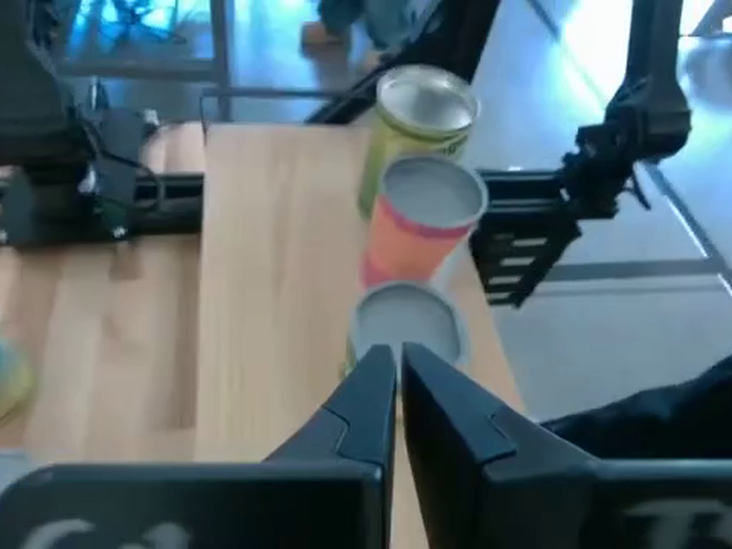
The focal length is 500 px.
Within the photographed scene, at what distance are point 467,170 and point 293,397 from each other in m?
0.167

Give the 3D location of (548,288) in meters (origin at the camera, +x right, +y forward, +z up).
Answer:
(0.566, 1.554, -0.045)

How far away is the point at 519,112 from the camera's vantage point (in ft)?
7.017

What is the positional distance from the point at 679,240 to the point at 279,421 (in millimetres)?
1924

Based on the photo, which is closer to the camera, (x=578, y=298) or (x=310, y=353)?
(x=310, y=353)

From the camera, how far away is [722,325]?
1.574m

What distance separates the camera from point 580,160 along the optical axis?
0.600 metres

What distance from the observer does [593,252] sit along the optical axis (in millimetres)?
1687

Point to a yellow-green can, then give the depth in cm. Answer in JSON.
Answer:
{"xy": [427, 113], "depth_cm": 30.1}

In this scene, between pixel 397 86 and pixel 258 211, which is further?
pixel 258 211

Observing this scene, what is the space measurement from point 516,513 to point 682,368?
1685mm

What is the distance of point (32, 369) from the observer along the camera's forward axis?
408 millimetres

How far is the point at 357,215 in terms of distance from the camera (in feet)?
1.225

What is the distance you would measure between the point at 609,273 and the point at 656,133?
1232mm

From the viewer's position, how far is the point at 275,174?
15.23 inches

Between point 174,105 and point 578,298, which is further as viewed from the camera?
point 174,105

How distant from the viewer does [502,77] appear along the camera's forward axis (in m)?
2.292

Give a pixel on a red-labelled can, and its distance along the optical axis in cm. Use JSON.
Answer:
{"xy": [430, 214], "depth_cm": 27.0}

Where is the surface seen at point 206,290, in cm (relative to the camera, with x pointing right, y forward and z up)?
(-10.3, 31.5, -1.0)

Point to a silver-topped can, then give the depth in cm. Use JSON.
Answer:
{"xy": [409, 317], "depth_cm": 26.5}
